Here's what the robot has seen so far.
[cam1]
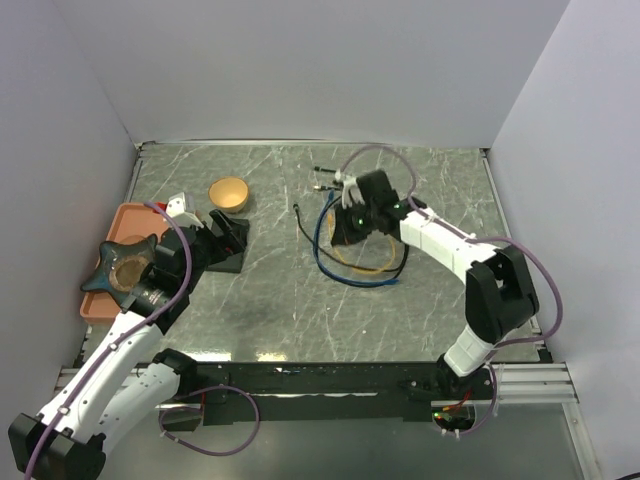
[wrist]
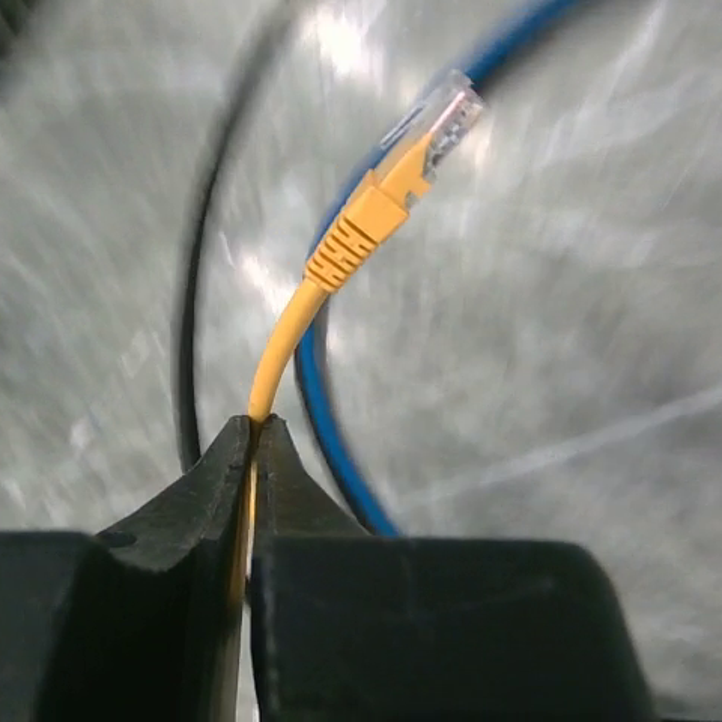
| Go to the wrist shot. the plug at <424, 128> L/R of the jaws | right |
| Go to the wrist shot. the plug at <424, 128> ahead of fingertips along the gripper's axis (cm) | 2.0 |
